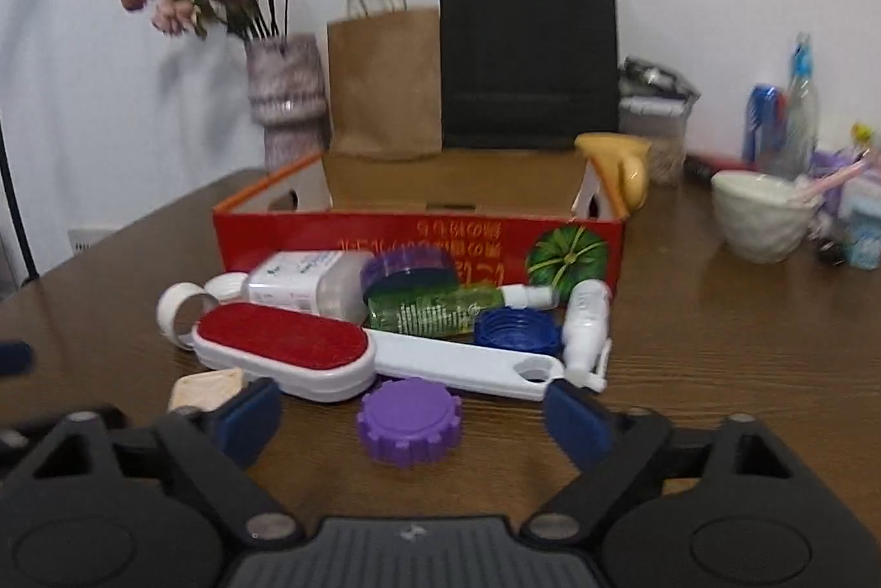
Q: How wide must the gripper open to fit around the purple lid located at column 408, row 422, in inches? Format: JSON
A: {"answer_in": 2.1}
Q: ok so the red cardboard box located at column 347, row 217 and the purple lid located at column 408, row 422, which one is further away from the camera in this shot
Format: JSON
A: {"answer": "red cardboard box"}
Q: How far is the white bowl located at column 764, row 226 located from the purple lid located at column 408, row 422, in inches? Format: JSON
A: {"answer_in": 14.8}
